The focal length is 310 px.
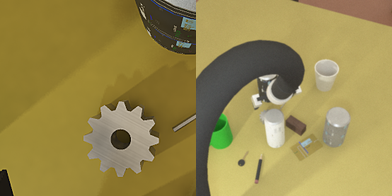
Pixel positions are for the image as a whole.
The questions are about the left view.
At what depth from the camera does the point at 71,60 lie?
21.8cm

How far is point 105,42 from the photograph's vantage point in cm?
21.2

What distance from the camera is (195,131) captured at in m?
0.201

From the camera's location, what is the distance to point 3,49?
228 mm

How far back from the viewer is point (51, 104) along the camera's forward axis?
222 millimetres

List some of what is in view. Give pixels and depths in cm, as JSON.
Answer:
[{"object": "gear", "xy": [116, 148], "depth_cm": 19.1}]

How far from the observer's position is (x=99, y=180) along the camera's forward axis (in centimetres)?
21.7
